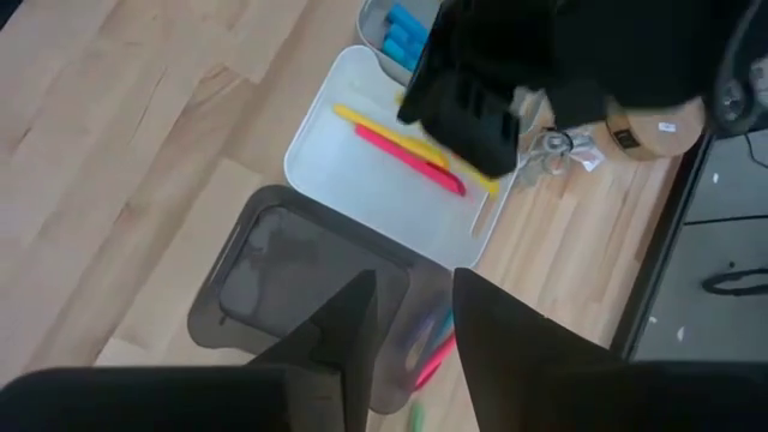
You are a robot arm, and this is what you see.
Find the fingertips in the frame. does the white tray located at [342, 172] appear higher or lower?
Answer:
In the frame, the white tray located at [342, 172] appears higher than the fingertips.
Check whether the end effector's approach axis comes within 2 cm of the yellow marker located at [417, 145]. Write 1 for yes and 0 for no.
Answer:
0
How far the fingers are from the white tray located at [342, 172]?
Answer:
The gap between the jaw tips and the white tray located at [342, 172] is about 30.6 cm.
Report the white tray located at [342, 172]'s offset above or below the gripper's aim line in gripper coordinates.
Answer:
The up/down move of the end effector in its own frame that lines it up with the white tray located at [342, 172] is 4.1 cm down.
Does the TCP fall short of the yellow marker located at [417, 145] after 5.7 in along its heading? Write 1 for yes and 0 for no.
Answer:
1
